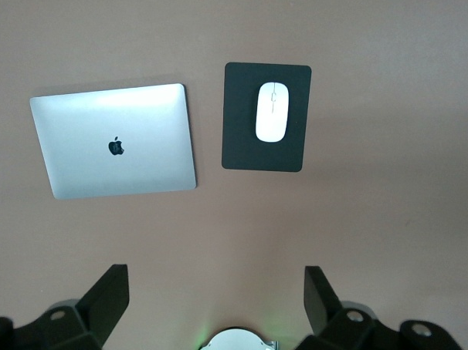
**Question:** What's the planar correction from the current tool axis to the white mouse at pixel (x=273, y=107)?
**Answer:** It's 0.081m to the right and 0.141m up.

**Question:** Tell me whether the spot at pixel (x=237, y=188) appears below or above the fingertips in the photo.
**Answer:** In the photo, the spot at pixel (x=237, y=188) is above the fingertips.

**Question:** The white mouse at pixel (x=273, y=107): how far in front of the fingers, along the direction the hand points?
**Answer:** 0.411m or so.

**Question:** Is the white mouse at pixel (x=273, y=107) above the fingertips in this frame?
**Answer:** Yes.

